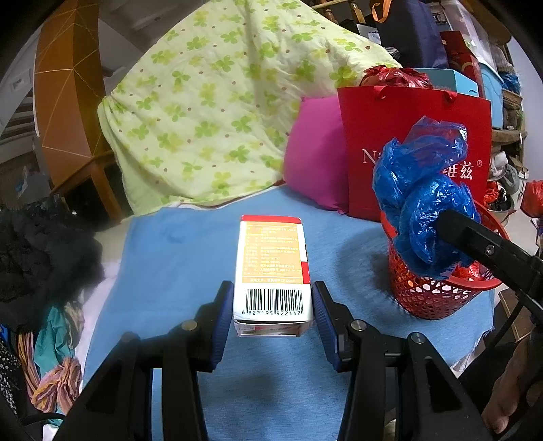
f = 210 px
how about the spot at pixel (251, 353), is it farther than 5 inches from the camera yes
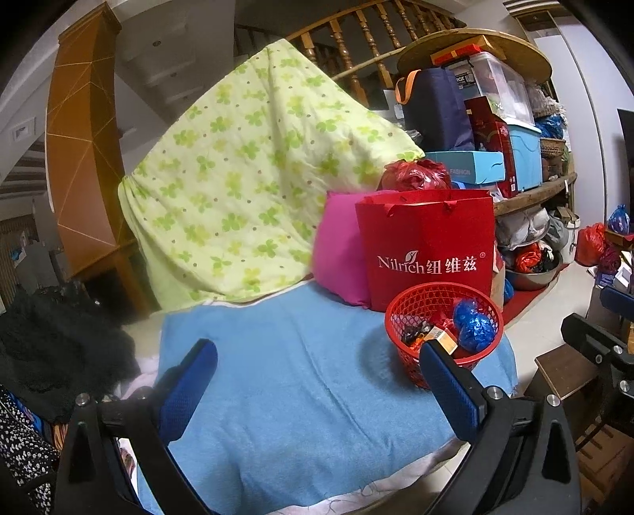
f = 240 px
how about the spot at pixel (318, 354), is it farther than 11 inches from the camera yes
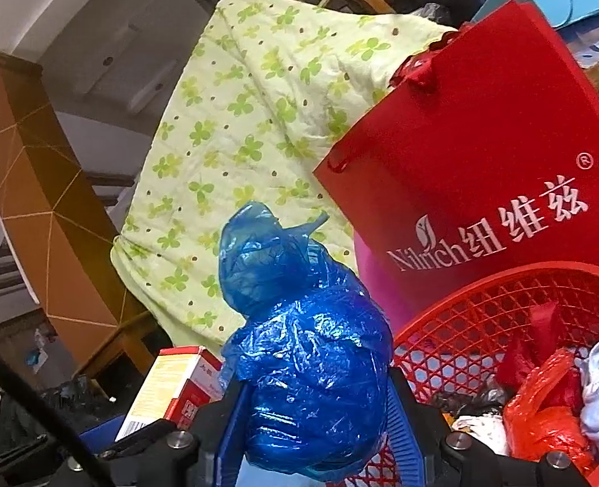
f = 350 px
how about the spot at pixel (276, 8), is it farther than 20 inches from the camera yes
